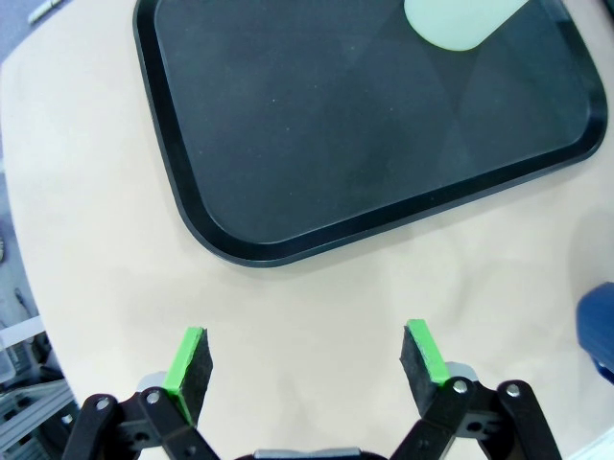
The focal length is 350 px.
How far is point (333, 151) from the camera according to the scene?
0.220m

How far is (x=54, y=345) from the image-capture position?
24.9 cm

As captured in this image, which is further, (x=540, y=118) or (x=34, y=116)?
(x=34, y=116)

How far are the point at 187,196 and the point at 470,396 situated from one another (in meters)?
0.197

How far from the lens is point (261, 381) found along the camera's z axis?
23.9cm

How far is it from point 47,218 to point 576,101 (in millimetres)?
451

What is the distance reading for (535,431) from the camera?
0.070m

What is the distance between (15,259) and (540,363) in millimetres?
1779

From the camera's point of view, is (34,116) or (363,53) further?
(34,116)

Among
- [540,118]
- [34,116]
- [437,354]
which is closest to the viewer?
[437,354]

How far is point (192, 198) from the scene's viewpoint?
22.2 cm

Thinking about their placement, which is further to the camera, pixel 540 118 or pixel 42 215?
pixel 42 215

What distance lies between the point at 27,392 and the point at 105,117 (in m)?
1.452

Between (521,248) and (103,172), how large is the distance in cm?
31.9

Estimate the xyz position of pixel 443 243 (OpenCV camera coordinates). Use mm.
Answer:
(93, 5, 223)

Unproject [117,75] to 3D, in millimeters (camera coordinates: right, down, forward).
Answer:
(-150, -128, 227)

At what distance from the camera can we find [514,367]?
0.226 meters

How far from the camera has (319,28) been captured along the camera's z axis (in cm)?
21.4

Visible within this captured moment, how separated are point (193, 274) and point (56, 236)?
135 millimetres

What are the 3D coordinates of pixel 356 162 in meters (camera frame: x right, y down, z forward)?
(0.032, -0.048, 0.220)

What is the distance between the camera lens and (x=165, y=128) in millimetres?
216

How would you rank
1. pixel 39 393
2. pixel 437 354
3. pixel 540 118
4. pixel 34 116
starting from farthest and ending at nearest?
pixel 39 393, pixel 34 116, pixel 540 118, pixel 437 354

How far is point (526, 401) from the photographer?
0.082 m
